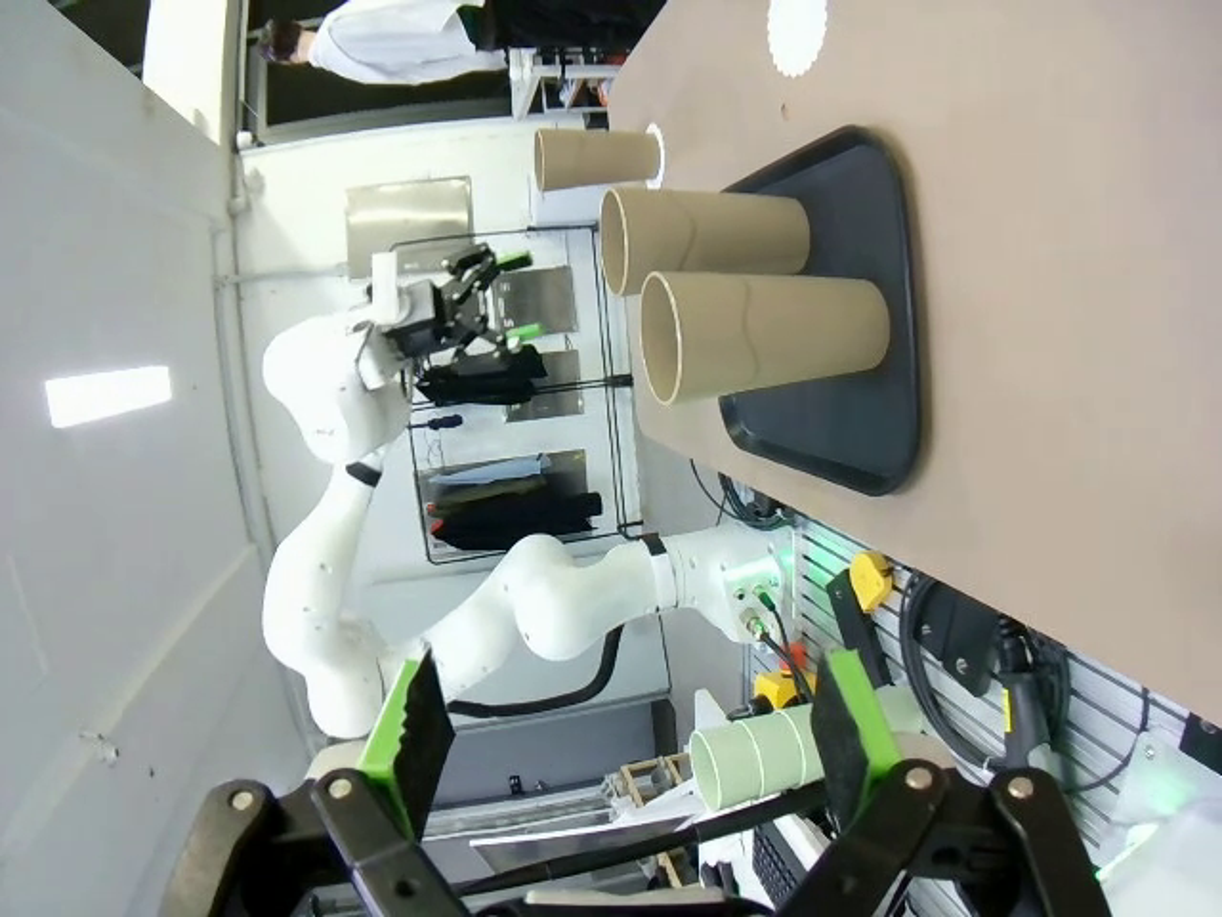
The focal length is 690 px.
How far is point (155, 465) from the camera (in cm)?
271.4
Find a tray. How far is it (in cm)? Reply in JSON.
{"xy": [846, 430], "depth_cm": 52.3}
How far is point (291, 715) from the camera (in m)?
3.959
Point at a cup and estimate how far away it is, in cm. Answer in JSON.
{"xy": [655, 230], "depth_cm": 47.8}
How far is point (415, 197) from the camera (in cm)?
399.1
